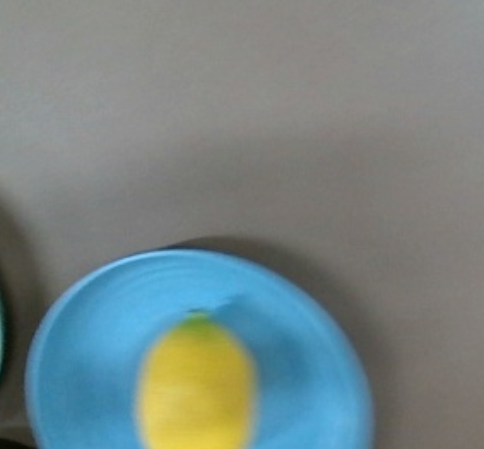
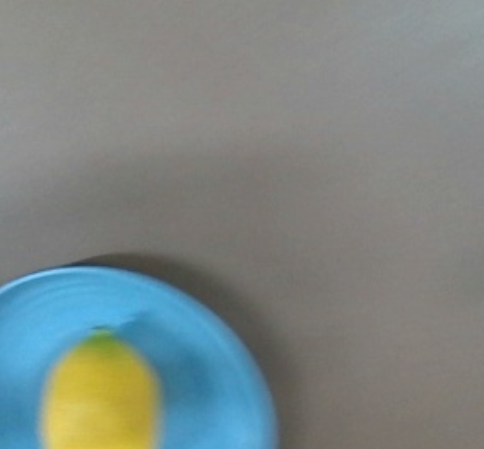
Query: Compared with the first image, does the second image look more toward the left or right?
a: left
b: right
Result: b: right
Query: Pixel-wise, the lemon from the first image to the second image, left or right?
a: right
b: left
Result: b: left
